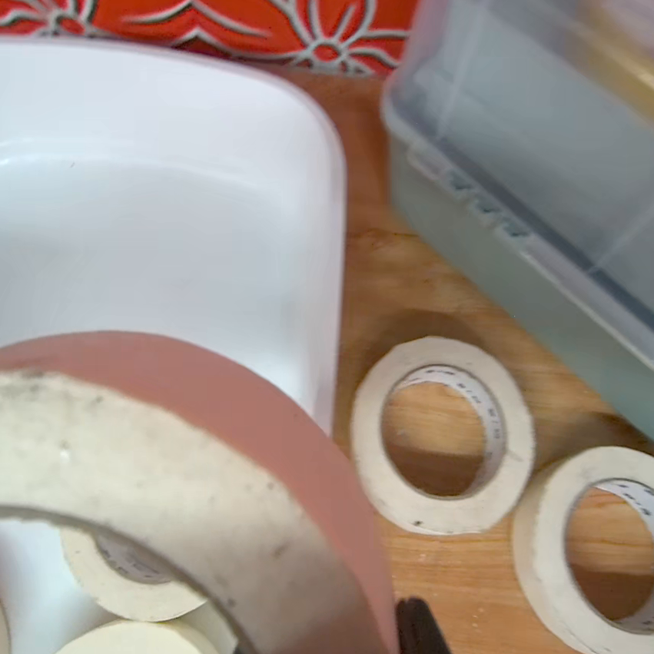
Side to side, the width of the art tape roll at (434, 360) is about 117 millimeters.
